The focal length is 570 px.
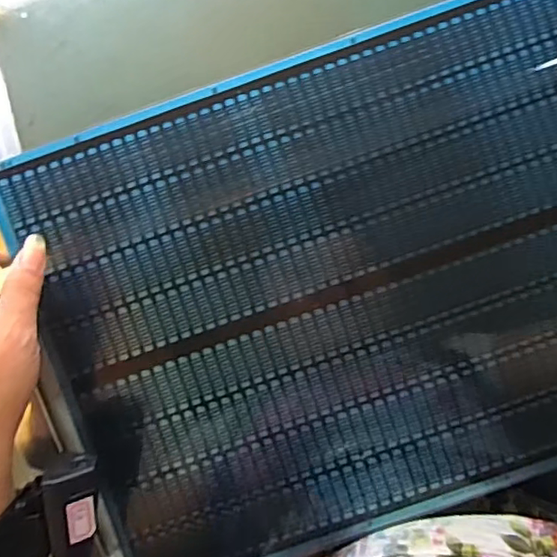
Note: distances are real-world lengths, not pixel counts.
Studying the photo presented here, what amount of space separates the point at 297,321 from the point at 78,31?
0.249 metres

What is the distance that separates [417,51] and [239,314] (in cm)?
21.7

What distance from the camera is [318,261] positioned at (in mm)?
396

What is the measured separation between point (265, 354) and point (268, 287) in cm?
4.7

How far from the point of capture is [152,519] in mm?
421

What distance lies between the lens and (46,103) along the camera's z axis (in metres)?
0.384

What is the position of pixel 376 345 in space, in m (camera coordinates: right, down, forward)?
(0.068, 0.043, 0.403)

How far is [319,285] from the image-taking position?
1.310 ft

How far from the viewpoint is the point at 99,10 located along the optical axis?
1.229 ft

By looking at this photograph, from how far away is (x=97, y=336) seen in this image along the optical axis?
15.88 inches

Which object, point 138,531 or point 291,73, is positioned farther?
point 138,531

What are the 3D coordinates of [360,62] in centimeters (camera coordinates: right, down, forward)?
(5.6, -14.9, 37.4)

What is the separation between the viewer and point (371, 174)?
38.6 centimetres

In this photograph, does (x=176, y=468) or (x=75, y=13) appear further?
(x=176, y=468)

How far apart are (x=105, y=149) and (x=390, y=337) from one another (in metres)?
0.233

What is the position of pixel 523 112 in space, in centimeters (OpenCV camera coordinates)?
(16.7, -11.5, 37.8)

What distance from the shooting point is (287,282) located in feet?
1.305

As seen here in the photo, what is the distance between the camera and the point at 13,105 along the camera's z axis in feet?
1.249

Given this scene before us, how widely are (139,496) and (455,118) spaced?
340 millimetres

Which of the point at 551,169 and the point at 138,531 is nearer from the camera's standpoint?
the point at 551,169
